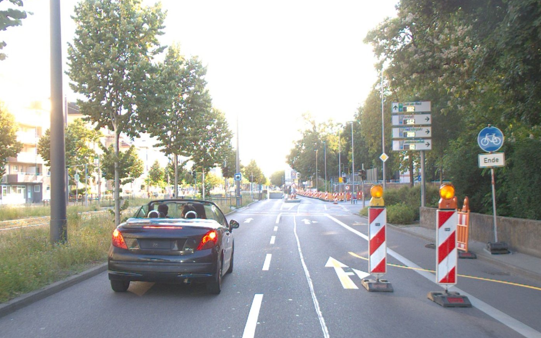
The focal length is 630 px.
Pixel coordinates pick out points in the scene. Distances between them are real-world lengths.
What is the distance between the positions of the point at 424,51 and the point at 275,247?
435 inches

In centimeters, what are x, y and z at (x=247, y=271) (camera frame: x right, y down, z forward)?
(-45, 186, 1193)

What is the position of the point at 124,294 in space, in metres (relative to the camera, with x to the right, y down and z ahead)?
(-2.15, 1.77, 9.11)

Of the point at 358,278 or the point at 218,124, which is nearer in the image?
the point at 358,278

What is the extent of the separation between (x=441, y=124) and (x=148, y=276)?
26630mm

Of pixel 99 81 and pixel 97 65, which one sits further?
pixel 97 65

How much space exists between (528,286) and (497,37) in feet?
14.7

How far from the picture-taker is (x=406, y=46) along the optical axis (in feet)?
79.9

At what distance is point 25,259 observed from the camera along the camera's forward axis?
973cm

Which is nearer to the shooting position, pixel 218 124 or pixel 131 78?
pixel 131 78

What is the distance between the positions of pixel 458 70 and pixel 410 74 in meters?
1.88

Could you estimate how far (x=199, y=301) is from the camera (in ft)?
28.2

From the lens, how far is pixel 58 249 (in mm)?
11368

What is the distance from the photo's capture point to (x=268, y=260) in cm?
1372

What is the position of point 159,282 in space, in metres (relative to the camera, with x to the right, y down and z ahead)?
(-1.55, 1.51, 8.67)

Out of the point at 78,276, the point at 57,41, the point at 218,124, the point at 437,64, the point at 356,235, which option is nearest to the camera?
the point at 78,276

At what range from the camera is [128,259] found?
28.2 feet

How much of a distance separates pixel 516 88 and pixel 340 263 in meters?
7.97

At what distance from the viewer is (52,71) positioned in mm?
13368

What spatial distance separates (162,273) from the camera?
8.54 metres

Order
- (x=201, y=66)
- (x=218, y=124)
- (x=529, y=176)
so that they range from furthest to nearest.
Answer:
1. (x=218, y=124)
2. (x=201, y=66)
3. (x=529, y=176)

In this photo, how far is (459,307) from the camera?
8800mm

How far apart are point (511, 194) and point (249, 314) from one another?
1427 cm
